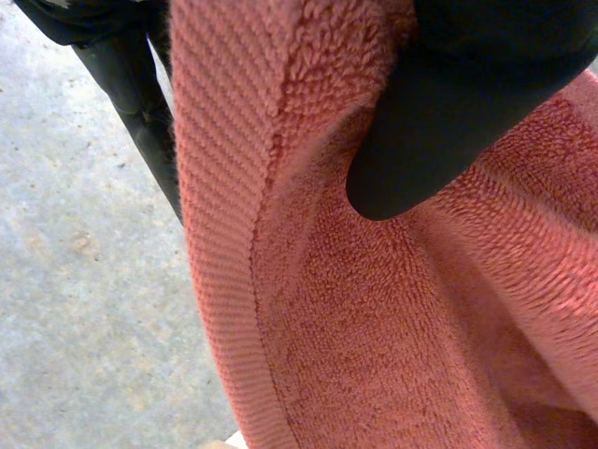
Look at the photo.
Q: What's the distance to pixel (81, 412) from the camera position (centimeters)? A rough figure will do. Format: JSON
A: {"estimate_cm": 56}
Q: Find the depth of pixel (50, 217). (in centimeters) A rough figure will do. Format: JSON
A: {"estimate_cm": 57}
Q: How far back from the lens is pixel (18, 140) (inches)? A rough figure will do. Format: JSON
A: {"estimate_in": 22}
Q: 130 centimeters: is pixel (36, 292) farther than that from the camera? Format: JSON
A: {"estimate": false}
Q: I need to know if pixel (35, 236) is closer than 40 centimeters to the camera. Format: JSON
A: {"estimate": false}
